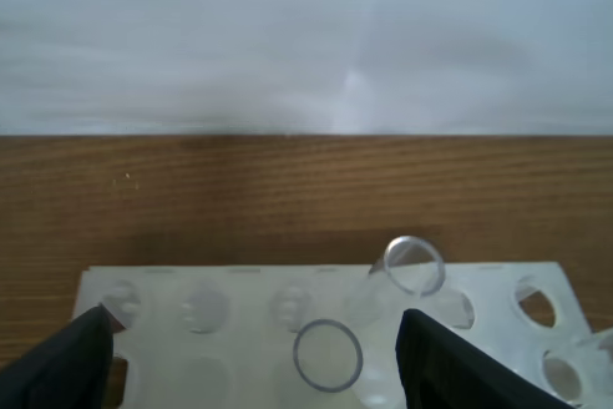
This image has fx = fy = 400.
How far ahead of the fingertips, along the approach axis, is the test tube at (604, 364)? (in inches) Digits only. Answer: 1.0
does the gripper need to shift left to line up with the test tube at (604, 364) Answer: no
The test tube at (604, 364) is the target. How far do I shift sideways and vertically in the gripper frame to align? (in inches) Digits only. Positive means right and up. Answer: [4.6, -1.5]
